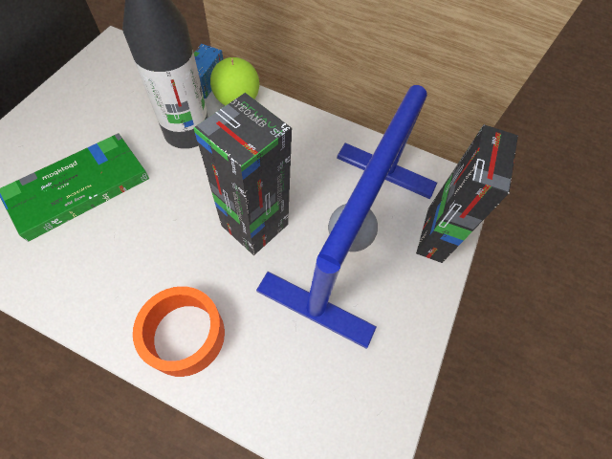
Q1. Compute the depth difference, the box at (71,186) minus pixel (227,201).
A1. 9.0 cm

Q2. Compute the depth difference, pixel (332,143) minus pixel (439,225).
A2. 16.4 cm

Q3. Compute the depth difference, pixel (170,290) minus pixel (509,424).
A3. -60.0 cm

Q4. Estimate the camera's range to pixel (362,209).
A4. 38.6 cm

